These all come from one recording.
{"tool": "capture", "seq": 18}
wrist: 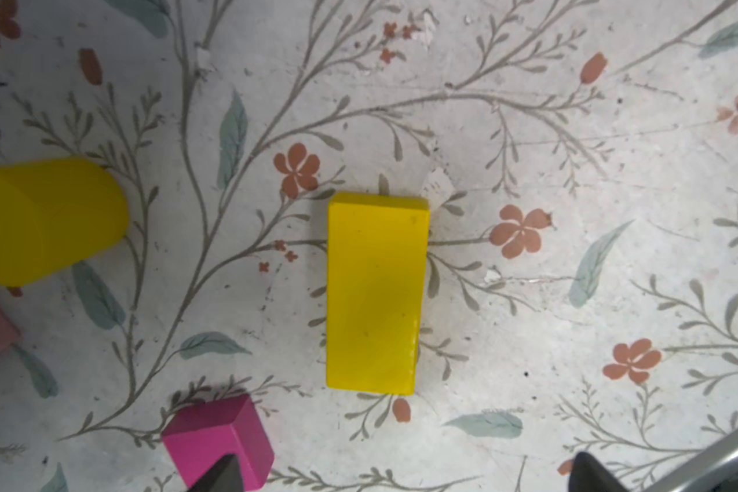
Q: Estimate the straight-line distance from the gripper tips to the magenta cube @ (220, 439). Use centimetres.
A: Around 8 cm, I'd say.
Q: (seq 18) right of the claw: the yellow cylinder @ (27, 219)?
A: no
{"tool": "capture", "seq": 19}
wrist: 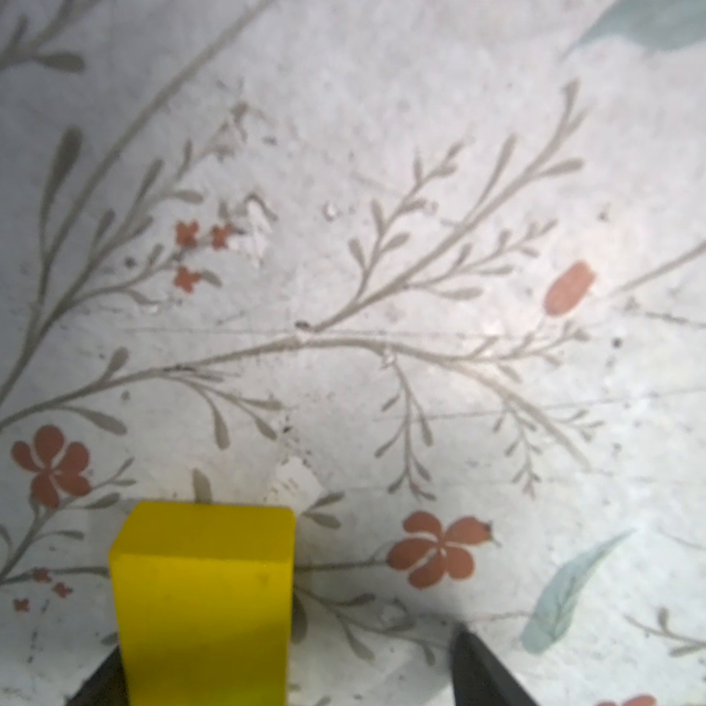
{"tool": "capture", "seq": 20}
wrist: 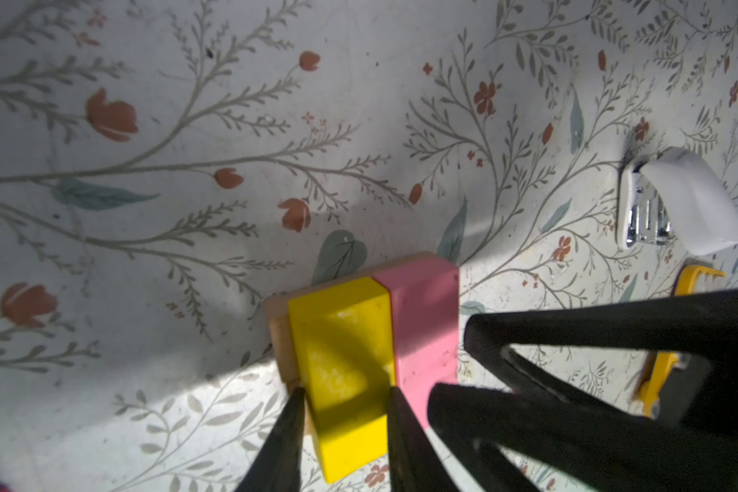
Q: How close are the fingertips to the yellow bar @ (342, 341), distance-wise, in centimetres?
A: It measures 3 cm.
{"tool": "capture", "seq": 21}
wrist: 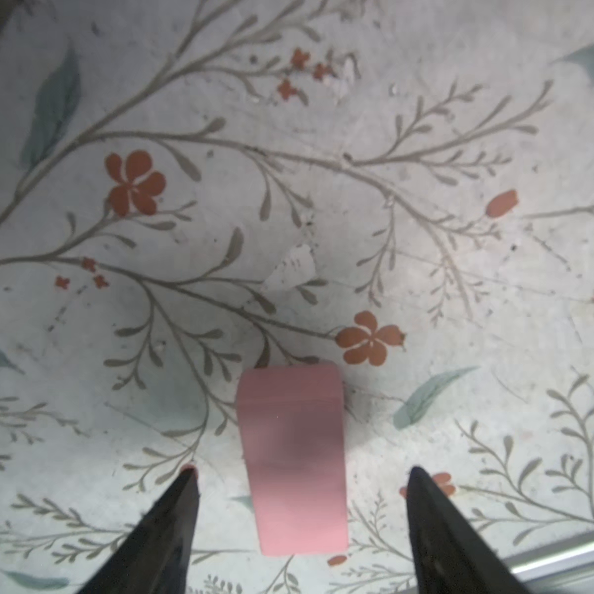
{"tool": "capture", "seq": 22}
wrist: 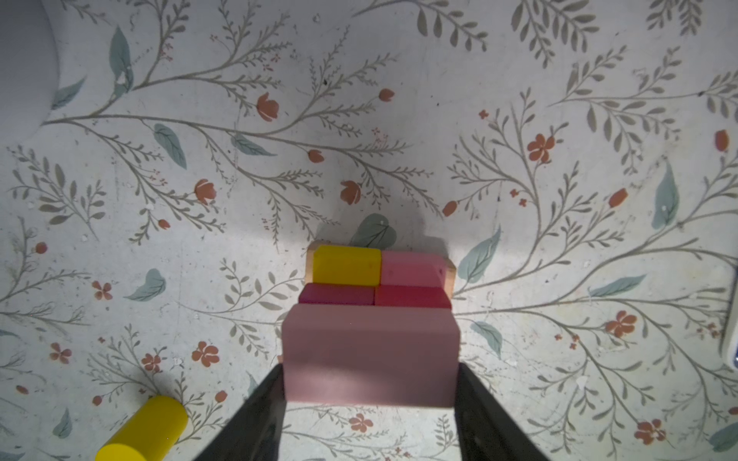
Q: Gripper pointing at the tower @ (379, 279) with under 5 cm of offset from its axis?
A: yes
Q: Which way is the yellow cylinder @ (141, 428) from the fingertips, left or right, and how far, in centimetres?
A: That's 13 cm to the left.
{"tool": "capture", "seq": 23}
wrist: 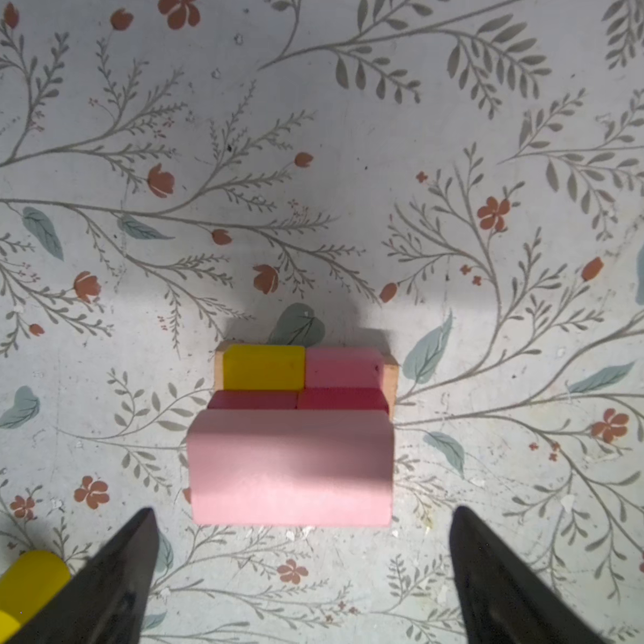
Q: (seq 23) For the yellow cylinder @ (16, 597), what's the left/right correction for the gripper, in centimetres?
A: 13 cm to the left, roughly.
